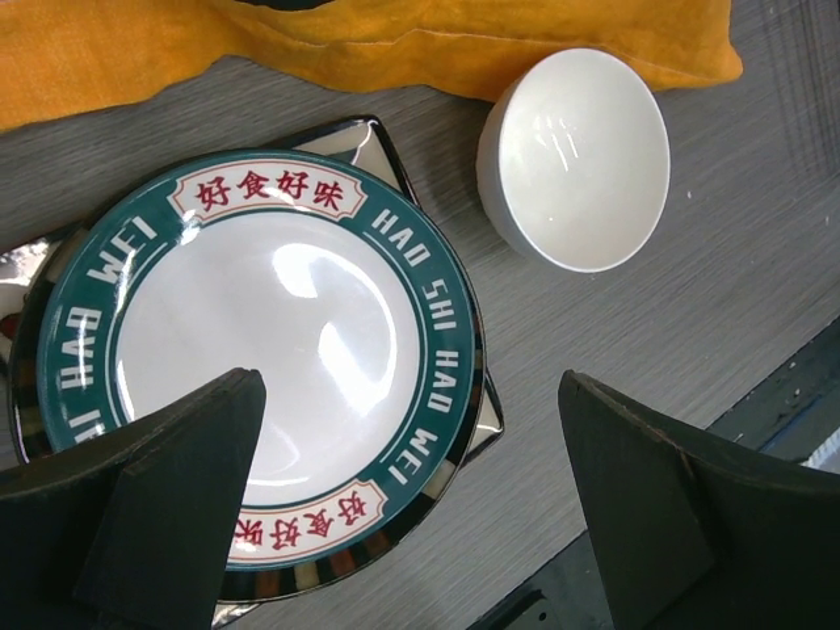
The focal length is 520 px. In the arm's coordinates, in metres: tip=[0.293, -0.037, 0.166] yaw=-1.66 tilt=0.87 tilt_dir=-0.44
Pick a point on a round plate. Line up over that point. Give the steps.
Round plate: at (319, 282)
Going straight down, the gripper lands at: (318, 336)
Gap right in the picture ≈ 0.001 m
Gap up in the picture ≈ 0.027 m
Picture right, in the arm's axes = (cos(yaw), sin(yaw)) = (cos(-1.66), sin(-1.66)) = (-0.089, -0.996)
Picture up, in the arm's axes = (-sin(yaw), cos(yaw)) = (0.996, -0.089)
Move = gap right × picture right + gap up × picture up = 0.001 × (-0.089, -0.996) + 0.027 × (0.996, -0.089) = (0.027, -0.003) m
Goal = tip + move = (0.293, -0.037) + (0.027, -0.003) = (0.320, -0.040) m
Distance to move = √(0.027² + (-0.003)²) = 0.027 m
Lined up before the move (within 0.02 m)? 0.027 ≥ 0.02, so no
